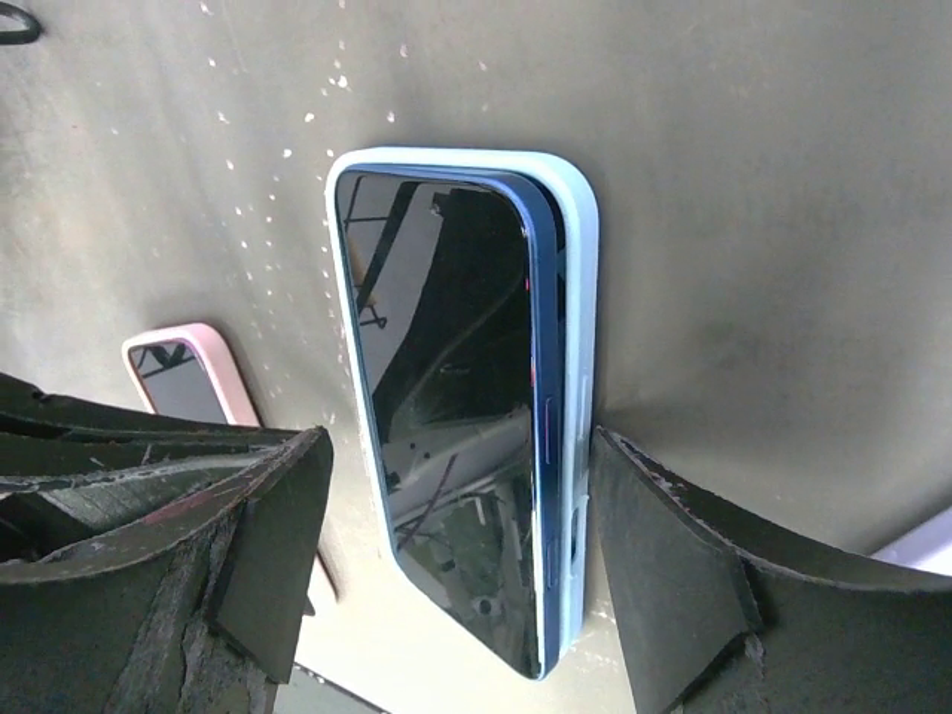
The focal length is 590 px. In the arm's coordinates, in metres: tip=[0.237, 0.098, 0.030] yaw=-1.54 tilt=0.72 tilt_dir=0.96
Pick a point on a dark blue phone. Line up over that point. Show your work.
Dark blue phone: pixel (446, 402)
Going straight down, the gripper lands at: (464, 438)
Error right in the image: about -0.007 m
Error up in the image: about 0.008 m
Image right, in the arm's axes = (cos(yaw), sin(yaw)) = (cos(-1.54), sin(-1.54)) = (0.031, -1.000)
Image up, in the arm's axes = (-sin(yaw), cos(yaw)) = (1.000, 0.031)
Move = error right * image right + error up * image up = -0.007 * (0.031, -1.000) + 0.008 * (1.000, 0.031) = (0.008, 0.007) m
Target = tip + move = (0.237, 0.098) + (0.008, 0.007) = (0.245, 0.105) m
Distance to move = sqrt(0.008^2 + 0.007^2) = 0.011 m
Lined up before moving (within 0.02 m)? 0.011 < 0.02, so yes
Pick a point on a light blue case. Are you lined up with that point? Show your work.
Light blue case: pixel (580, 298)
Going straight down, the gripper lands at: (464, 438)
Error right in the image: about 0.025 m
Error up in the image: about 0.042 m
Image right, in the arm's axes = (cos(yaw), sin(yaw)) = (cos(-1.54), sin(-1.54)) = (0.031, -1.000)
Image up, in the arm's axes = (-sin(yaw), cos(yaw)) = (1.000, 0.031)
Move = error right * image right + error up * image up = 0.025 * (0.031, -1.000) + 0.042 * (1.000, 0.031) = (0.043, -0.024) m
Target = tip + move = (0.237, 0.098) + (0.043, -0.024) = (0.280, 0.074) m
Distance to move = sqrt(0.043^2 + (-0.024)^2) = 0.049 m
Lined up (within 0.02 m)? 0.049 >= 0.02, so no
